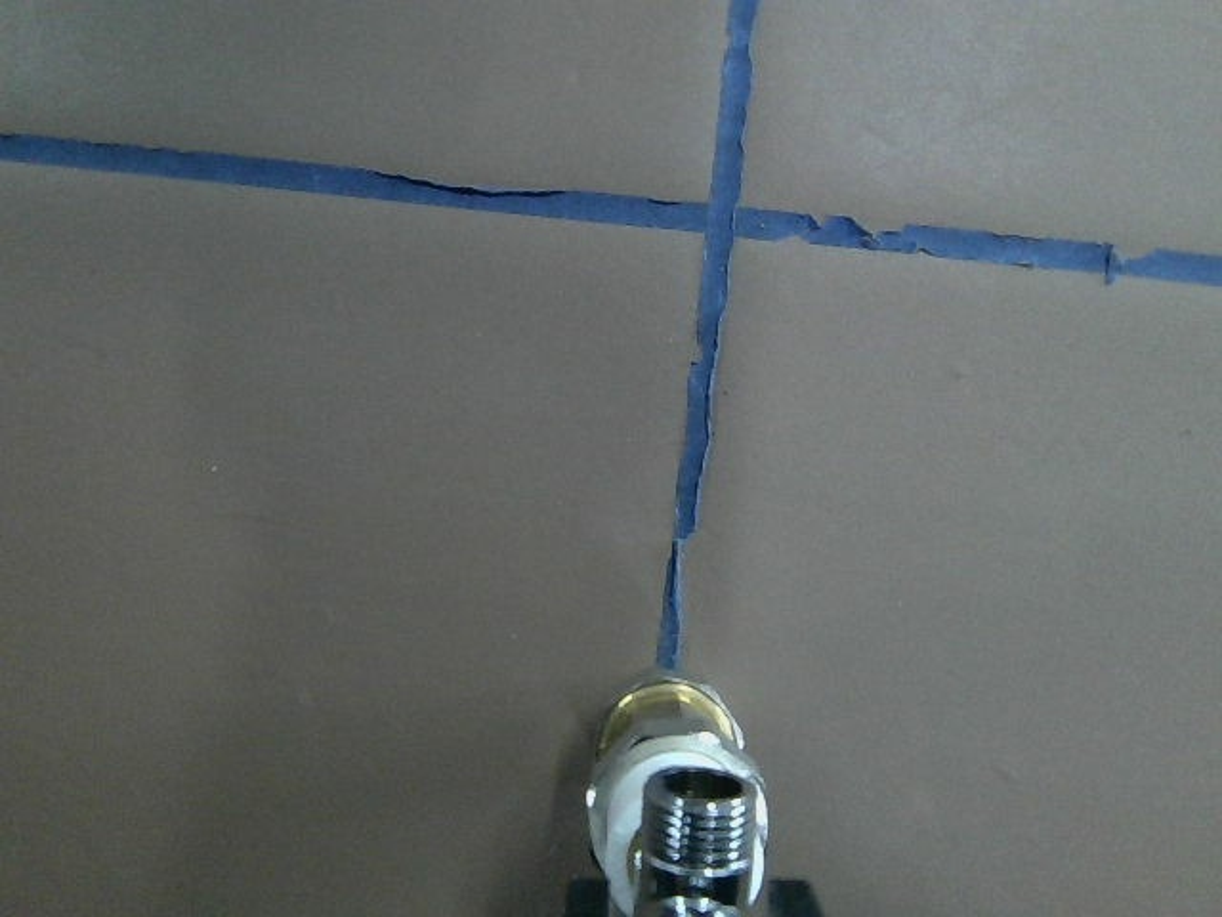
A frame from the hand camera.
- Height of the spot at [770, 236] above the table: 0mm
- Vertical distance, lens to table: 287mm
